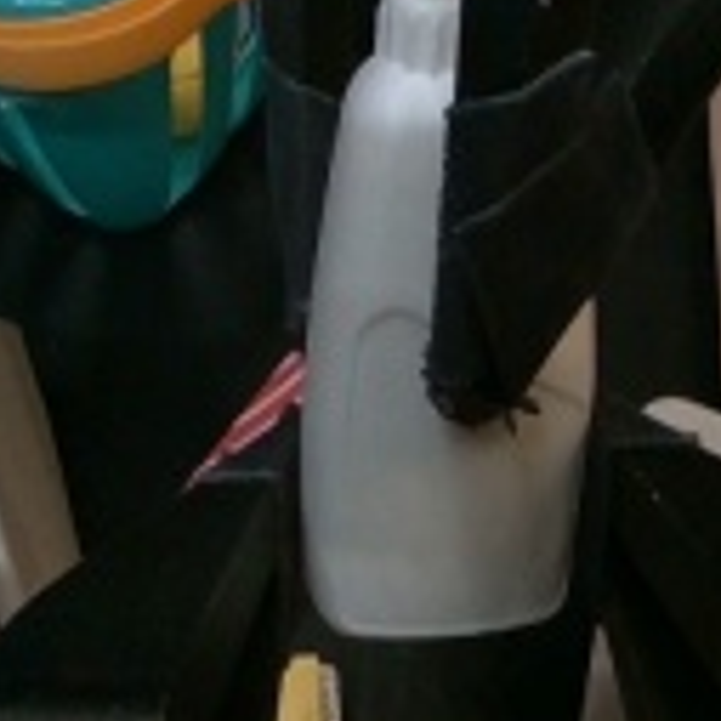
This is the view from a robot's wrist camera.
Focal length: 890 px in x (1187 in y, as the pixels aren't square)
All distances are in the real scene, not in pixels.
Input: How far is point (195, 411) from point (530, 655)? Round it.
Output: 12cm.
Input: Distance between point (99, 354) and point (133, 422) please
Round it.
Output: 2cm.
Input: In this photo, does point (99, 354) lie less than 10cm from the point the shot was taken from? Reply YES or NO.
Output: NO.
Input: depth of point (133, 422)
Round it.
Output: 28cm.
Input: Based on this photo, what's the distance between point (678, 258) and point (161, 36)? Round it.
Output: 19cm.
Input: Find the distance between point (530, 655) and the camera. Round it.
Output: 26cm.
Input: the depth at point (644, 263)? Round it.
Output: 31cm.
